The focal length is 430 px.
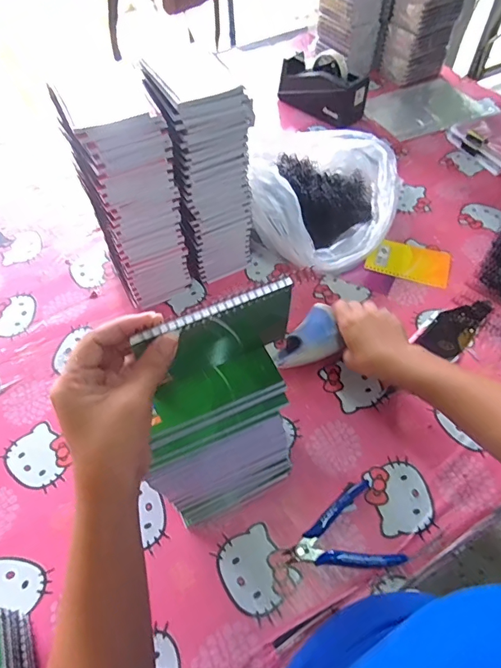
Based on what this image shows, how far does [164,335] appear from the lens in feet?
1.010

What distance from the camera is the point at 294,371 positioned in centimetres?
59.4

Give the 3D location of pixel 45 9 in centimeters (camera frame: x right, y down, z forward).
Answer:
(-66.2, -104.8, 137.7)

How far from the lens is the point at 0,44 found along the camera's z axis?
1.373 metres

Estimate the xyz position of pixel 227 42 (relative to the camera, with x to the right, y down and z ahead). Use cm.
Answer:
(-9.3, -120.5, 176.2)

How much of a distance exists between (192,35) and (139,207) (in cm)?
151.1

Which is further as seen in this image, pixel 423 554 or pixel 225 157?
pixel 225 157

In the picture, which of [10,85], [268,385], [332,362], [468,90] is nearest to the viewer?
[268,385]

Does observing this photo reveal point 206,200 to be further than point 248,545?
Yes

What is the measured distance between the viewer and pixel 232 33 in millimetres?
1738

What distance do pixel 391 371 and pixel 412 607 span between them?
225 mm

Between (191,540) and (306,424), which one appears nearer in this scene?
(191,540)

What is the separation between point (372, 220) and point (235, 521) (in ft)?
1.690

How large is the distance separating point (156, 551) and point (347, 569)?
8.08 inches

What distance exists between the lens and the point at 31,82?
4.818ft

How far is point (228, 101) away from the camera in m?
0.482

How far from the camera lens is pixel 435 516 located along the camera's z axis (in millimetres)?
485

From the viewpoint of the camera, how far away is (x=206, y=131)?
1.641 feet

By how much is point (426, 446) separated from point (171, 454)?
32.8 centimetres

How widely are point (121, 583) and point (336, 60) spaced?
999 mm

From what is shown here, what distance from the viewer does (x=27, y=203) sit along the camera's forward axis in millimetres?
818

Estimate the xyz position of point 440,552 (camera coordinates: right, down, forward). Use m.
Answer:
(0.202, 0.233, 0.462)

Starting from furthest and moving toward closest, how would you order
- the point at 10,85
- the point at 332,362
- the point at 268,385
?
the point at 10,85, the point at 332,362, the point at 268,385
